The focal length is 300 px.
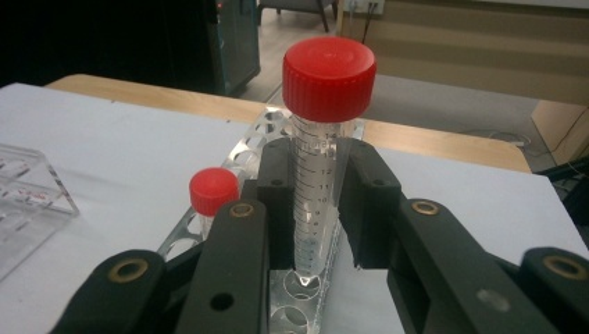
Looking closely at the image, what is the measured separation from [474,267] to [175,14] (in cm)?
152.0

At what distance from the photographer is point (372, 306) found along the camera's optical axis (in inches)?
8.90

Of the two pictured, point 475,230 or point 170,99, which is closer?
point 475,230

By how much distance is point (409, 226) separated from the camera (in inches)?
2.62

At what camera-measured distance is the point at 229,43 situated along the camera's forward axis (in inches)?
65.61

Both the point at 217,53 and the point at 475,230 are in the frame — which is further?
the point at 217,53

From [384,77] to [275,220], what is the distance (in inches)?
96.77

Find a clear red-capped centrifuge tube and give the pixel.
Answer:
[320, 139]

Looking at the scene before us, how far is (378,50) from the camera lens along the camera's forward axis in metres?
1.403

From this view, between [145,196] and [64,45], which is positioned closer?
[145,196]

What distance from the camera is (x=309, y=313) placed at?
14.8cm

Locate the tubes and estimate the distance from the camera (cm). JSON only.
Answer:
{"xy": [316, 202], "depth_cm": 8.5}

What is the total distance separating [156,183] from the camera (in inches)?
12.87

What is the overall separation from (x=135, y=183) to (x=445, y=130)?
1.787 meters

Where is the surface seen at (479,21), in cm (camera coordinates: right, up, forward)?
(75.6, 59.1, 121.9)

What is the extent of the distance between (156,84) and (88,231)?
4.292ft

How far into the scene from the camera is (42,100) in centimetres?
46.5

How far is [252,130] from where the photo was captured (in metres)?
0.279

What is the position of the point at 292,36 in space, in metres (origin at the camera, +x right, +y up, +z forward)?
(-0.019, 1.351, 3.137)
